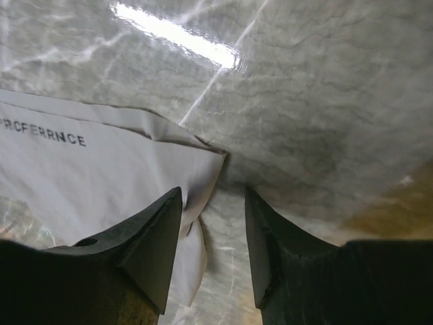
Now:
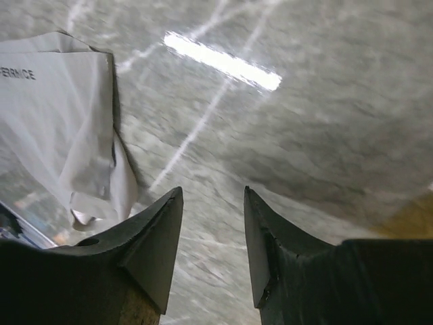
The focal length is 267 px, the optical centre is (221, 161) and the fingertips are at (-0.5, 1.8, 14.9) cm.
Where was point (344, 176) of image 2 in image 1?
[336, 182]
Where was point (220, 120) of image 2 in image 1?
[202, 122]
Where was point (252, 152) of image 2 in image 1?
[238, 156]
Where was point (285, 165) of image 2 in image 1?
[275, 170]
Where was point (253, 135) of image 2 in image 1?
[240, 138]
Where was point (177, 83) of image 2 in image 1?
[151, 79]
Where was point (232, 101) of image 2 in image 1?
[217, 101]
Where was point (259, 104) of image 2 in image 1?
[249, 106]
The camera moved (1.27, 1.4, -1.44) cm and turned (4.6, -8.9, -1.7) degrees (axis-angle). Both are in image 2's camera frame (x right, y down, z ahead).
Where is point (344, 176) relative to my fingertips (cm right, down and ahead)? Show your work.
Match in image 1: (336, 182)
Lens distortion: small
Corrected for the turn = (336, 182) rotated by (-4.6, 8.9, 1.7) degrees = (390, 211)
Shift in x = 390 - 344 = 46 px
Pixels from centre = 390 - 221 = 169 px
Depth = (focal length × move right - pixels from centre × move ahead) / shift = (267 × 1.27 - 169 × (-1.44)) / 46 = (339.09 - (-243.36)) / 46 = 582.45 / 46 = 12.7 cm
Right of the camera = (x - centre x) × depth / focal length = (344 - 221) × 12.7 / 267 = 5.9 cm
Down from the camera = (y - centre y) × depth / focal length = (176 - 161) × 12.7 / 267 = 0.7 cm
From the fingertips = (right, down, depth) - fingertips = (5.9, 0.7, 12.7) - (-0.5, 1.8, 14.9) = (6.4, -1.1, -2.2) cm
If I closed now, would that point be between the fingertips? no
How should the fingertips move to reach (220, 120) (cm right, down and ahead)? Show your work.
Match in image 1: (202, 122)
Lens distortion: small
Corrected for the turn = (202, 122) rotated by (-4.6, 8.9, 1.7) degrees = (244, 144)
Shift in x = 244 - 220 = 24 px
Pixels from centre = 244 - 221 = 23 px
Depth = (focal length × move right - pixels from centre × move ahead) / shift = (267 × 1.27 - 23 × (-1.44)) / 24 = (339.09 - (-33.12)) / 24 = 372.21 / 24 = 15.5 cm
Right of the camera = (x - centre x) × depth / focal length = (220 - 221) × 15.5 / 267 = -0.1 cm
Down from the camera = (y - centre y) × depth / focal length = (120 - 161) × 15.5 / 267 = -2.4 cm
From the fingertips = (right, down, depth) - fingertips = (-0.1, -2.4, 15.5) - (-0.5, 1.8, 14.9) = (0.4, -4.2, 0.6) cm
If I closed now, would that point be between the fingertips? no
